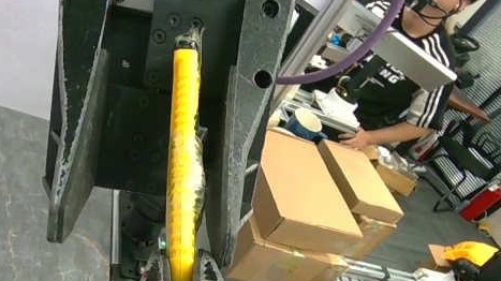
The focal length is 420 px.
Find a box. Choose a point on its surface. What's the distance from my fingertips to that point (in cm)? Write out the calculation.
Where the fingertips would meet: at (185, 254), depth ≈ 14.9 cm
Box: at (368, 197), depth ≈ 84.9 cm
Ahead = object depth - fingertip depth = 84.9 - 14.9 = 70.0 cm
Right of the fingertips ≈ 36.4 cm
Down from the fingertips ≈ -2.7 cm
Distance = sqrt(ahead^2 + right^2 + down^2) = sqrt(70.0^2 + 36.4^2 + (-2.7)^2) = 78.9 cm
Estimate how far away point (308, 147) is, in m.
0.90
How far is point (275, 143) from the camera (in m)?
0.84
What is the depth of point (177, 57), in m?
0.16
